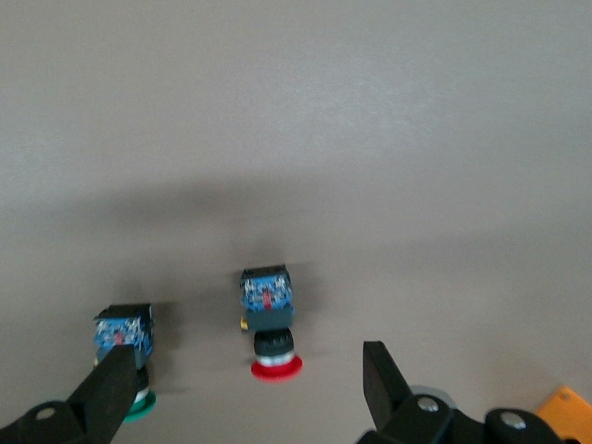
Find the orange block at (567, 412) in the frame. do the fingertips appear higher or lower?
In the frame, the fingertips appear higher than the orange block at (567, 412).

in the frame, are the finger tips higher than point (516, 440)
Yes.

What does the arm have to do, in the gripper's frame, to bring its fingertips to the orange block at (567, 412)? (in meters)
Using the gripper's own axes, the move from the fingertips to the orange block at (567, 412) is 0.23 meters to the right, 0.11 meters down and 0.11 meters forward.

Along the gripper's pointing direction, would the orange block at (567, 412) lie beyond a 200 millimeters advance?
no

